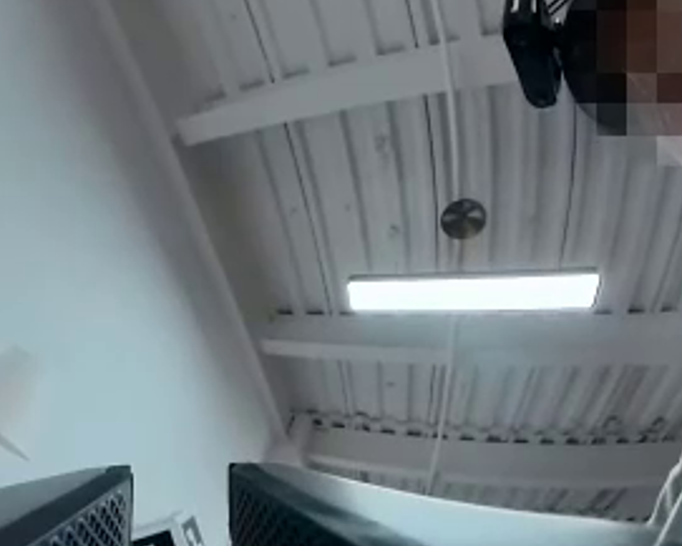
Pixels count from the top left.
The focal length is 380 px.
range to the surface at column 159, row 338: 1.8 meters
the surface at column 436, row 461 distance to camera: 3.3 meters
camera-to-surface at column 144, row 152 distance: 1.7 meters
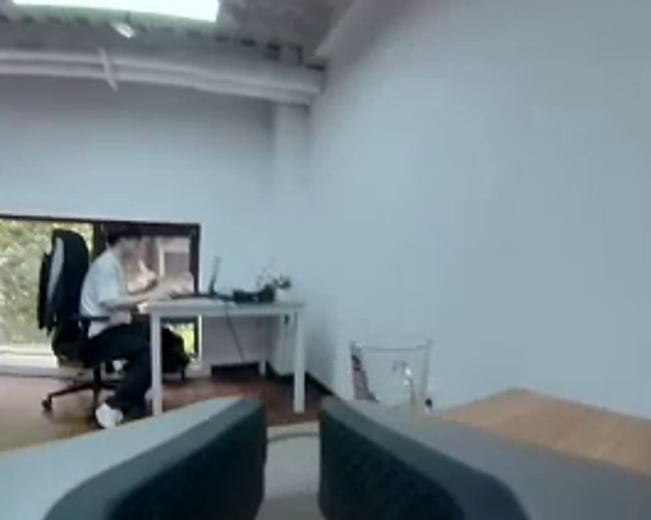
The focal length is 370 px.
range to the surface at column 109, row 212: 3.0 meters
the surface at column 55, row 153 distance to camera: 2.8 meters
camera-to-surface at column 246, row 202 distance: 3.5 meters
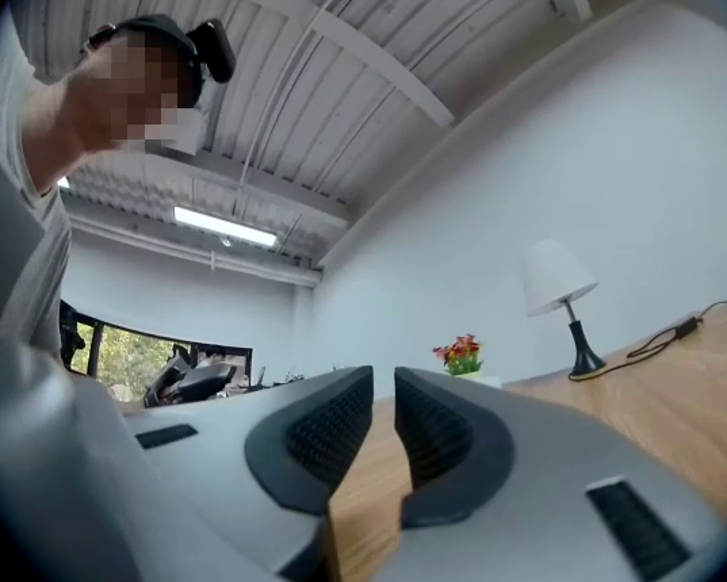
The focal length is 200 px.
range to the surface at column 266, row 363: 3.4 meters
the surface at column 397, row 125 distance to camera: 1.6 meters
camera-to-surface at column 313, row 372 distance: 3.2 meters
